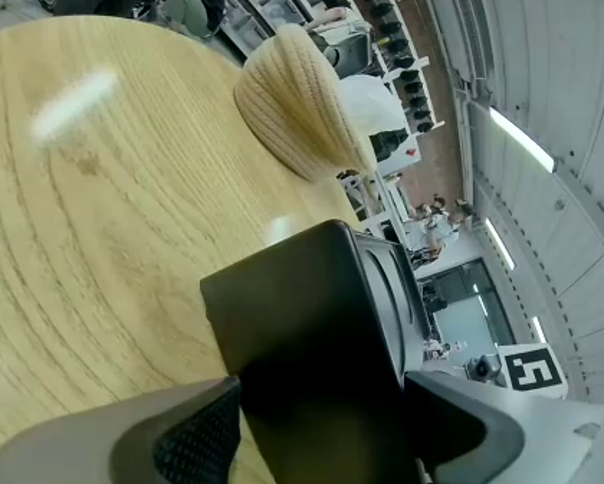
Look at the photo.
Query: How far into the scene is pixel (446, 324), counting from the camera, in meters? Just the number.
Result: 4.827
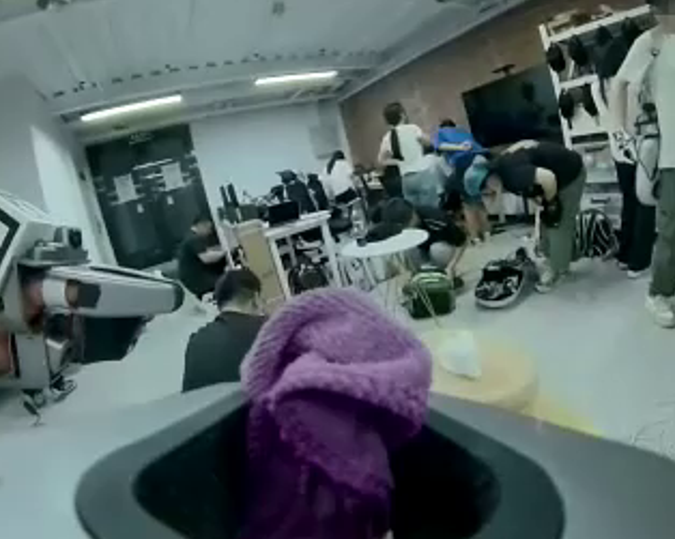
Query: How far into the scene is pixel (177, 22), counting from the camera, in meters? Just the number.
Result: 2.474
